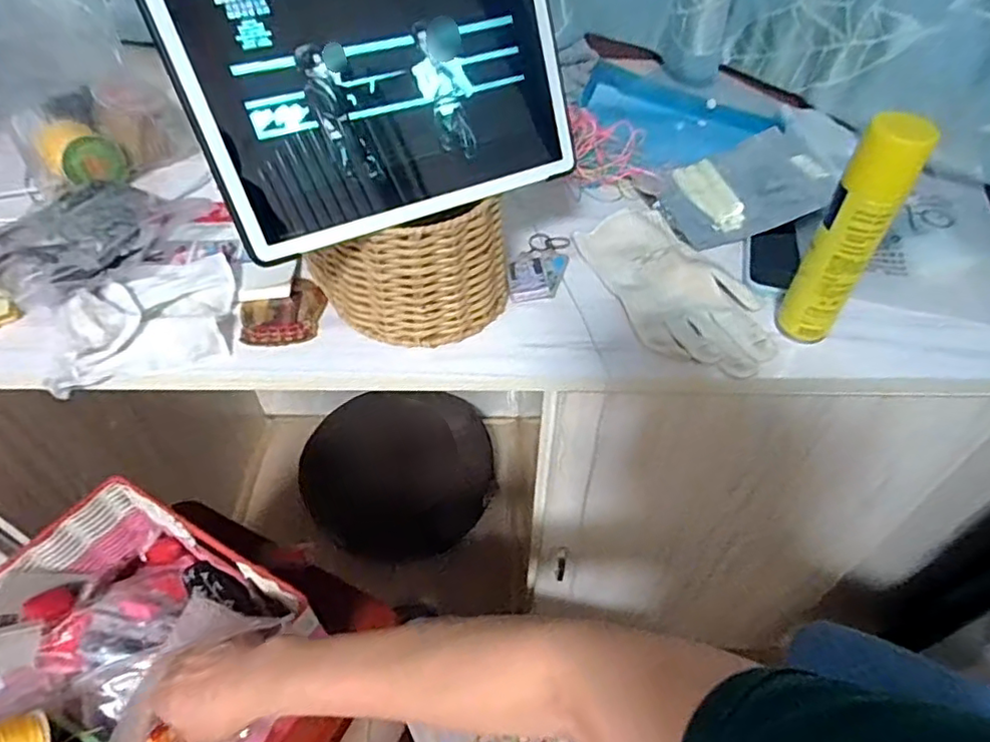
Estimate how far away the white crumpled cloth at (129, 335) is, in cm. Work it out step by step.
Edge pixels: (53, 347), (236, 300)
Physical size ≈ 14.7 cm
Apparent size = sqrt((236 - 53)^2 + (347 - 300)^2) = 189 px
Focal length ≈ 600 px
Distance from the camera = focal length * physical size / apparent size = 600 * 14.7 / 189 = 46.7 cm
